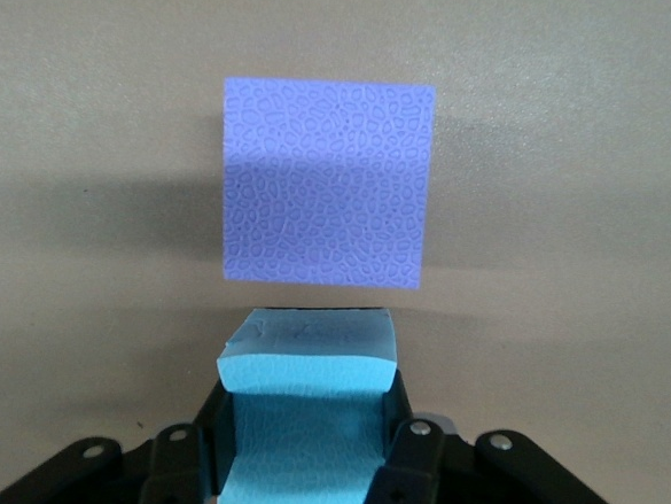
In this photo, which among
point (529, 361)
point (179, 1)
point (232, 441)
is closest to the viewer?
point (232, 441)

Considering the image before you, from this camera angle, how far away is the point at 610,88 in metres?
0.17

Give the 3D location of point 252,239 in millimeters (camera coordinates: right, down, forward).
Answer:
(-25, -4, 136)

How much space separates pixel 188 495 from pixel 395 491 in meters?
0.04

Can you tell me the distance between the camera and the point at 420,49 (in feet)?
0.56

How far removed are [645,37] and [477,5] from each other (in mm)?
66

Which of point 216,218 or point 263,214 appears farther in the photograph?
point 216,218

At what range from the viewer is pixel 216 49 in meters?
0.17

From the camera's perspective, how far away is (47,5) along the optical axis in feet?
0.57

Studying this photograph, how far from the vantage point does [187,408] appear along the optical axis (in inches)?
8.01

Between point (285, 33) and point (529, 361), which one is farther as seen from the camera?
point (529, 361)

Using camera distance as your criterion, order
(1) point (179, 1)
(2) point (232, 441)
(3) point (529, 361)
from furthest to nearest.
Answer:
1. (3) point (529, 361)
2. (1) point (179, 1)
3. (2) point (232, 441)

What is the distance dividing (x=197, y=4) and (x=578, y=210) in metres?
0.17

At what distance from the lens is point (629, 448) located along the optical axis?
20.1cm

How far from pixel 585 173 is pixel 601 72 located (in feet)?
0.13

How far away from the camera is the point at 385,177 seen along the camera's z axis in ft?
0.43

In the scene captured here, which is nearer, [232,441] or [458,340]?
[232,441]

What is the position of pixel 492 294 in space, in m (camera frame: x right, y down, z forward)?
(0.067, 0.018, 0.189)

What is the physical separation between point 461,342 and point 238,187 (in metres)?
0.12

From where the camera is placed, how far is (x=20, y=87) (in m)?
0.18

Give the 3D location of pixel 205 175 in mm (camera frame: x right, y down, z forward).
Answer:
(-53, -32, 183)

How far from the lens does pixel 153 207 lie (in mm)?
186

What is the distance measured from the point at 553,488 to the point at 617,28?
0.17 metres
